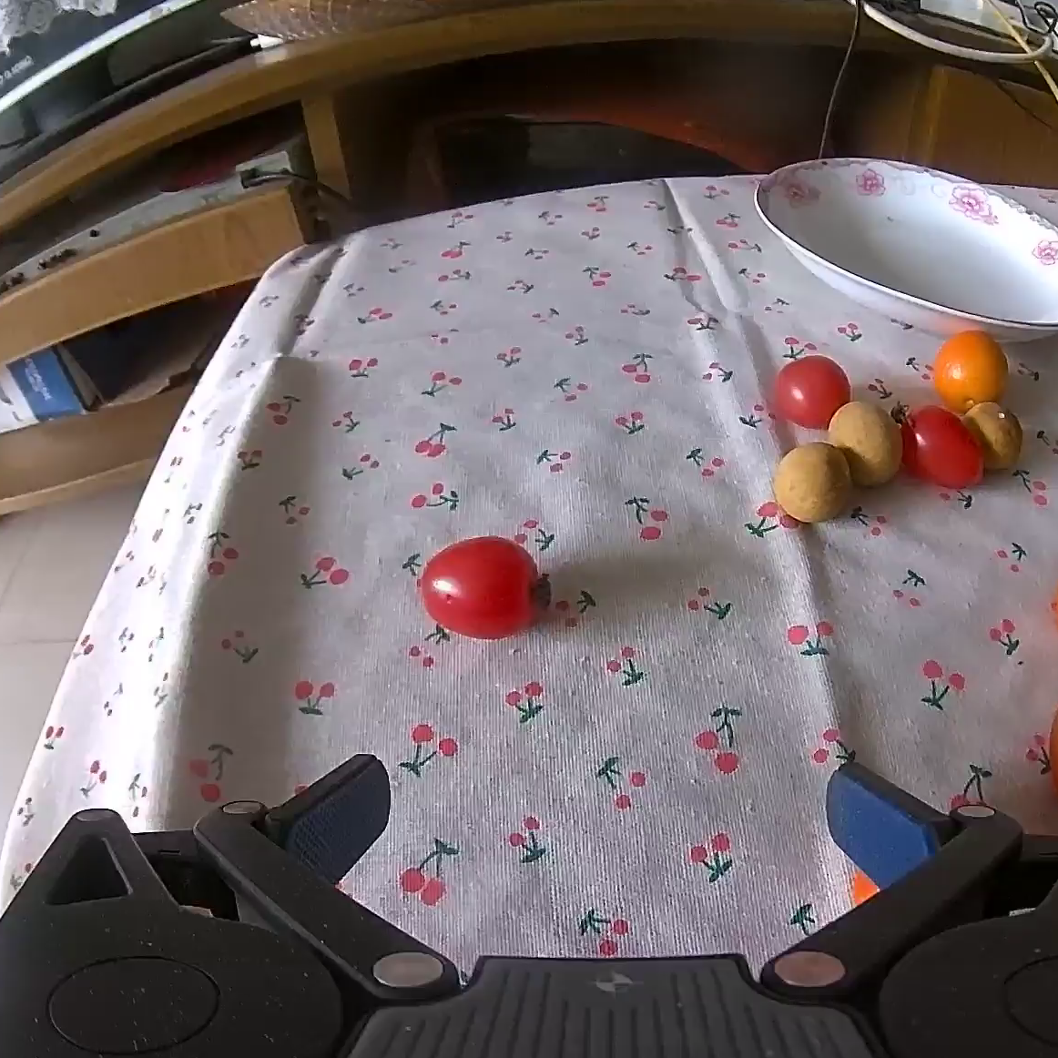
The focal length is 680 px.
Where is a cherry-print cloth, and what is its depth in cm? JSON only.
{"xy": [551, 372], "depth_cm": 26.3}
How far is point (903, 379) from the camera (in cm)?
25.4
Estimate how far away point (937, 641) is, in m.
0.190
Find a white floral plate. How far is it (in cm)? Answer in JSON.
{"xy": [930, 249], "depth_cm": 30.1}
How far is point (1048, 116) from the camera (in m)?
0.308
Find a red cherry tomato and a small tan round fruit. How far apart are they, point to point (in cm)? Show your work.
Red cherry tomato: at (485, 585), depth ≈ 18.3 cm
Small tan round fruit: at (814, 483), depth ≈ 20.1 cm
Gap across the image ≈ 10.2 cm
Depth gap = 20.1 − 18.3 = 1.8 cm
Distance = √(gap across the image² + depth gap²) = √(10.2² + 1.8²) = 10.4 cm
